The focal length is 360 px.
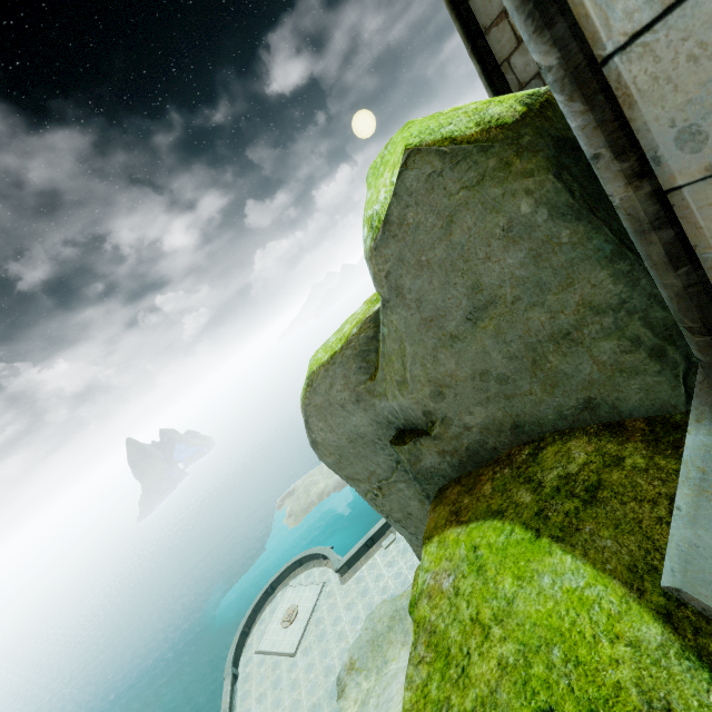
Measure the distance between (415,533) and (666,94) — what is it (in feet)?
15.3

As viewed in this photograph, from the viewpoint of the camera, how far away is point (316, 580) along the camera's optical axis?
109 feet

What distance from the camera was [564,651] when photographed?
159 centimetres

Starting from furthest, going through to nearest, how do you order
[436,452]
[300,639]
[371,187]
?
1. [300,639]
2. [371,187]
3. [436,452]

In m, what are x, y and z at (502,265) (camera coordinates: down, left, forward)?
(-0.60, -0.97, 2.36)

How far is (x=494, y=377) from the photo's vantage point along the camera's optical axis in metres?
2.66

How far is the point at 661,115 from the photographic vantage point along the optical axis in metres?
0.74

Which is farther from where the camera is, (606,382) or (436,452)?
(436,452)

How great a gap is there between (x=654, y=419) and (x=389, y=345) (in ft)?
6.09

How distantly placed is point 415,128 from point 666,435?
8.48 ft

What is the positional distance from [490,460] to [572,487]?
2.57 feet

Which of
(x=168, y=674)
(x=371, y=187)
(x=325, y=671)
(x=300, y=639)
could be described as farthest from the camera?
(x=168, y=674)

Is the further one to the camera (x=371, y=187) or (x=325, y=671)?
(x=325, y=671)

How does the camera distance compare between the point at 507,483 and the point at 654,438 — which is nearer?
the point at 654,438

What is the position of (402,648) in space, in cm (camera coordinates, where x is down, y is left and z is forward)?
(1784, -282, 2175)

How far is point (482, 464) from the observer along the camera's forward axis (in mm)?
2947

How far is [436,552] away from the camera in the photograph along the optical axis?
99.7 inches

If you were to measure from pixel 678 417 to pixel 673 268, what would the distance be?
1.71m

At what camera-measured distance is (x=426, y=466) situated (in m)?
3.23

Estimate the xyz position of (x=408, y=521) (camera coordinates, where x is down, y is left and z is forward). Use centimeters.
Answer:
(204, -65, 441)

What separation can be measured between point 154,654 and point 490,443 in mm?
111812

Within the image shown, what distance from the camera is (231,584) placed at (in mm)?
75500

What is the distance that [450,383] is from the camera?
9.34 feet
